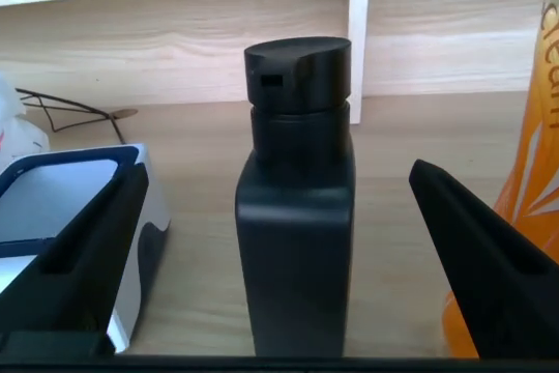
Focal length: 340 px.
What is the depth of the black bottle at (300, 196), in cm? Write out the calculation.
Actual size ≈ 3.4 cm
Edge pixels: (235, 196), (354, 196)
Size in pixels = 354 - 235 = 119 px
Distance = focal length · actual size / size in pixels = 340 · 3.4 / 119 = 9.7 cm
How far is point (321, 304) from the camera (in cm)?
11.1
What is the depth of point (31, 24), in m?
0.50
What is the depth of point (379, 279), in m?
0.21
